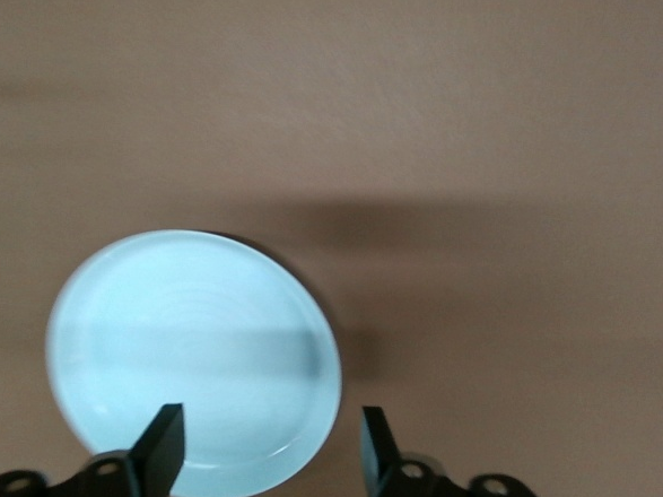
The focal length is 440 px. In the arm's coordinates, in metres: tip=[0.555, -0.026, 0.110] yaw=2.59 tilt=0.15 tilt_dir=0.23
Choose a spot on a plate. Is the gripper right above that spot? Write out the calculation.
Plate: pixel (174, 316)
Going straight down, the gripper lands at: (304, 325)
Offset right in the image ≈ -0.085 m
Offset up in the image ≈ 0.002 m
Image right, in the arm's axes = (cos(yaw), sin(yaw)) = (cos(2.59), sin(2.59)) = (-0.852, 0.524)
Image up, in the arm's axes = (-sin(yaw), cos(yaw)) = (-0.524, -0.852)
Move = offset right · image right + offset up · image up = -0.085 · (-0.852, 0.524) + 0.002 · (-0.524, -0.852) = (0.071, -0.046) m
Target = tip + move = (0.555, -0.026) + (0.071, -0.046) = (0.626, -0.072) m
Length of the move = √(0.071² + (-0.046)²) = 0.085 m
Lined up (within 0.02 m)? 0.085 ≥ 0.02, so no
